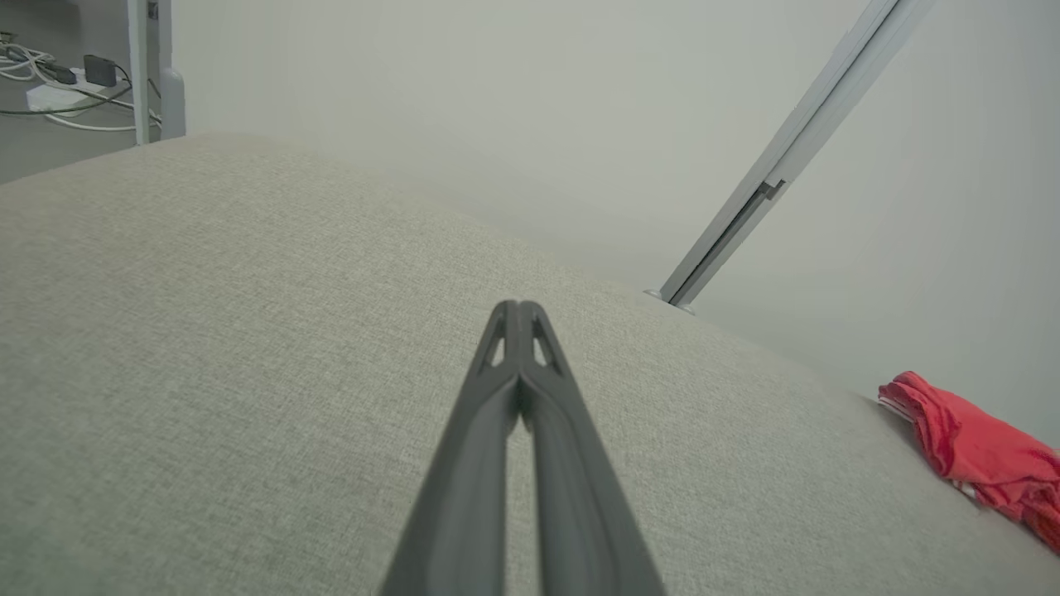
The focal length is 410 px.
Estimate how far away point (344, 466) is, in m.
0.182
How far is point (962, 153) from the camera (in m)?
0.574
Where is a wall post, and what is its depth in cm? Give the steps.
Position in the image: (770, 181)
Endpoints: (776, 133), (811, 160)
Apparent size = sqrt((811 - 776)^2 + (160 - 133)^2) = 44 px
Physical size ≈ 7.1 cm
Distance = focal length * physical size / apparent size = 410 * 7.1 / 44 = 66.2 cm
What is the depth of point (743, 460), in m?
0.280
